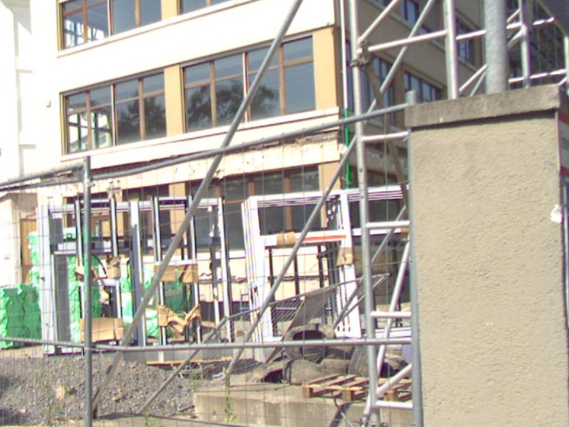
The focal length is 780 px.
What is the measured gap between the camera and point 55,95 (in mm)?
30792

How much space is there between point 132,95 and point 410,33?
3084 centimetres

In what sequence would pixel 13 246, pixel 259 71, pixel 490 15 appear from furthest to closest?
pixel 13 246
pixel 259 71
pixel 490 15

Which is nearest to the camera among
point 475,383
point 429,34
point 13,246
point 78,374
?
point 429,34

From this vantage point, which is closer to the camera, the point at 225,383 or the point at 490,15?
the point at 490,15

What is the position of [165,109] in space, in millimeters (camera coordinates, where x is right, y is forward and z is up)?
(-5250, 34271, 4493)

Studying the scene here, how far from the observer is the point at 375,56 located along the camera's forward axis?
4.63m

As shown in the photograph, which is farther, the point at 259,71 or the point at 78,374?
the point at 78,374

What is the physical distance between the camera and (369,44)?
183 inches

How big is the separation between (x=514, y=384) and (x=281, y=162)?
19.1 meters

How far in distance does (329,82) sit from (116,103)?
346 inches

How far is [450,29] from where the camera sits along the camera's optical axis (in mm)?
4539

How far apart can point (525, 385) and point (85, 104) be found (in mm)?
27919

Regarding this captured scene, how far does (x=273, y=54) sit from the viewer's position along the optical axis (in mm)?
4888

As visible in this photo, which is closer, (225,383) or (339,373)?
(339,373)

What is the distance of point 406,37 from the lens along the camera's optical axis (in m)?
4.62

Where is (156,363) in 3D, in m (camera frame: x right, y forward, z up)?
(-1.78, 10.74, -2.05)

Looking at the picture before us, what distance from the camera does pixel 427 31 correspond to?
455 centimetres

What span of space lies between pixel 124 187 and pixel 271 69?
24709mm

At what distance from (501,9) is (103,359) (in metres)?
6.71

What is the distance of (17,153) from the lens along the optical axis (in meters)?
41.9

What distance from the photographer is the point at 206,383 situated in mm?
10390

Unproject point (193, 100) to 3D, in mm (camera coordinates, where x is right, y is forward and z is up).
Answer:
(-4088, 34865, 4880)
